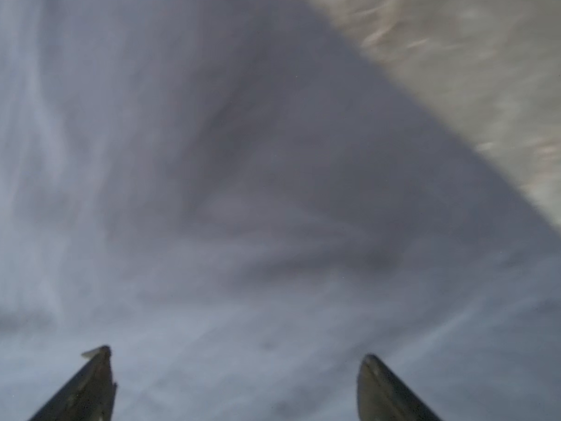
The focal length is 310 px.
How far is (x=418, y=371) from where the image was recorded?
14.7 cm

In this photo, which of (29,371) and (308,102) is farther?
(29,371)

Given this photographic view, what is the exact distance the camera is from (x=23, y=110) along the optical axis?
0.168 metres

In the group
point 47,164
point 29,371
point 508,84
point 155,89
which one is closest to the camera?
point 508,84

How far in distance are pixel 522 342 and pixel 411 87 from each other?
0.100m

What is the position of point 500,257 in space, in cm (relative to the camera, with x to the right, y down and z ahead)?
(8.1, 1.6, 13.0)

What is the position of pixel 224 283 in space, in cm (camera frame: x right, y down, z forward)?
(-3.0, 3.5, 16.0)

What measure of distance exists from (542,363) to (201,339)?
0.479 feet

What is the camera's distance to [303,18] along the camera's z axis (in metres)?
0.126

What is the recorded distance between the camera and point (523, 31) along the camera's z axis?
0.113 m

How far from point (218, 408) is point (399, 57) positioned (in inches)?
7.30

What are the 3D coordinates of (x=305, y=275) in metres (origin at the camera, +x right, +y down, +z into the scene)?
(0.010, 0.028, 0.149)

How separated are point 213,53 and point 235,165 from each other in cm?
5.0

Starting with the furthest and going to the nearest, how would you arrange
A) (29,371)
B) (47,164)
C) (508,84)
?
1. (29,371)
2. (47,164)
3. (508,84)

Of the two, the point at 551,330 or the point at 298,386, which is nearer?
the point at 551,330

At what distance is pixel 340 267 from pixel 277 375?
0.064 metres

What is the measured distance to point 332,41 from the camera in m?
0.126

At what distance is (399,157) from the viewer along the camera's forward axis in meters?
0.130

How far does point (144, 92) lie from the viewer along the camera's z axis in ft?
0.486

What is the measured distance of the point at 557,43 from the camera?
0.112 m

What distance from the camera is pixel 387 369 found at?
88mm

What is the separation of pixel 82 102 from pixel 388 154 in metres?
0.160

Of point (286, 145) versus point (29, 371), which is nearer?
point (286, 145)
